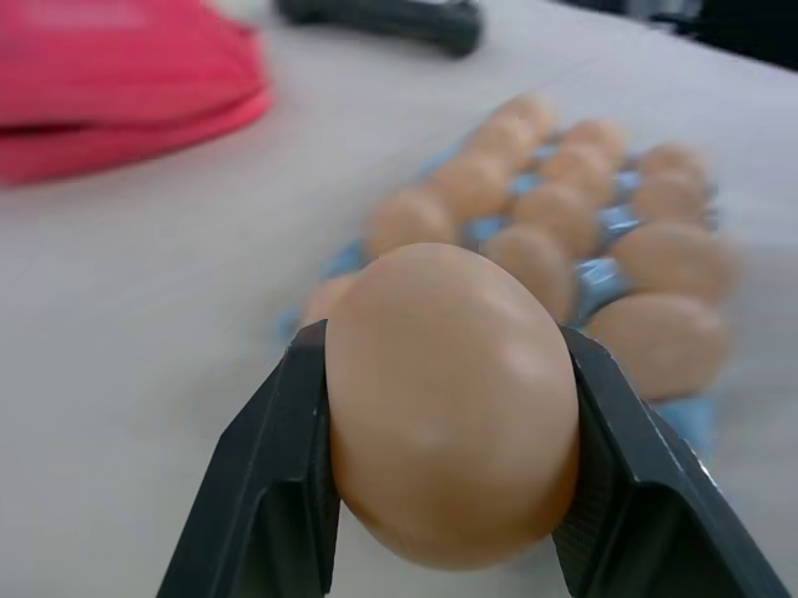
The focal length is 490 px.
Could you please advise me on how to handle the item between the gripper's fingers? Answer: Please hold it with a gentle, steady grip and set it down slowly, as it looks like an egg and could crack.
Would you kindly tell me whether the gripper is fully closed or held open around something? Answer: The gripper is held partly open, with its fingers closed around an egg-shaped object.
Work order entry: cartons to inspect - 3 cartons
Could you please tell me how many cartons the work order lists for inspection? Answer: 3 cartons
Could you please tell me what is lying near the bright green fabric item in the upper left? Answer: The fabric-like item in the upper left is actually pinkish red rather than green, and a dark cylindrical object lies near it.
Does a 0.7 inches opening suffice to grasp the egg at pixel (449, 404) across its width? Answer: No.
